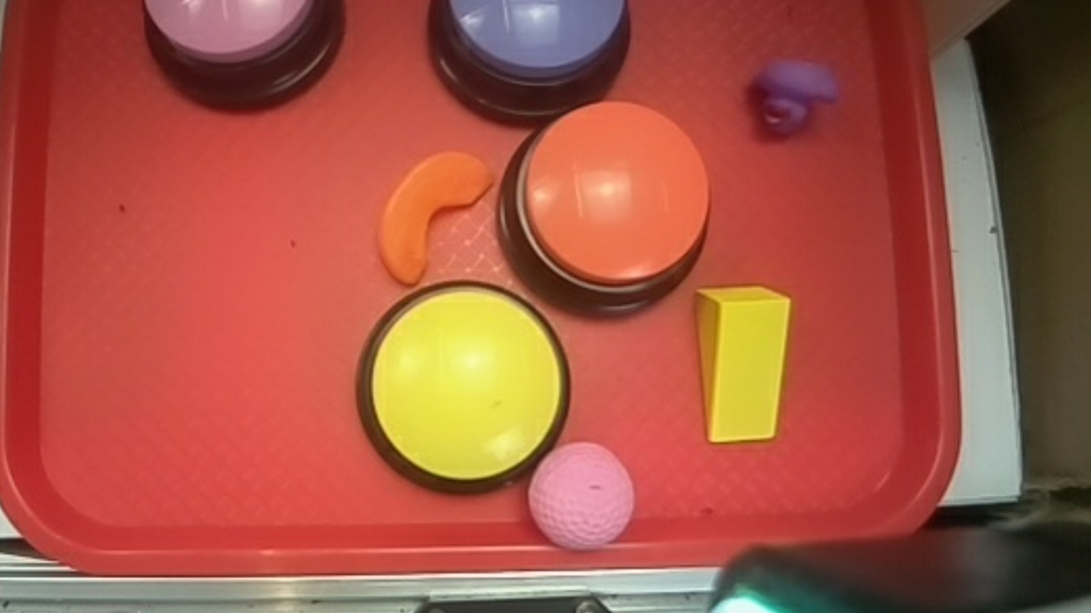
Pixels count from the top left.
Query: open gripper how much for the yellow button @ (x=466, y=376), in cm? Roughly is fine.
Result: ~8 cm
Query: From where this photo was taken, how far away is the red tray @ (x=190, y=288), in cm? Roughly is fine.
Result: ~30 cm
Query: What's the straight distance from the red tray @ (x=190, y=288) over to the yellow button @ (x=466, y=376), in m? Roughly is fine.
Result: ~0.13 m
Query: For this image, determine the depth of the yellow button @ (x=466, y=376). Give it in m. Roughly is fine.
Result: ~0.26 m
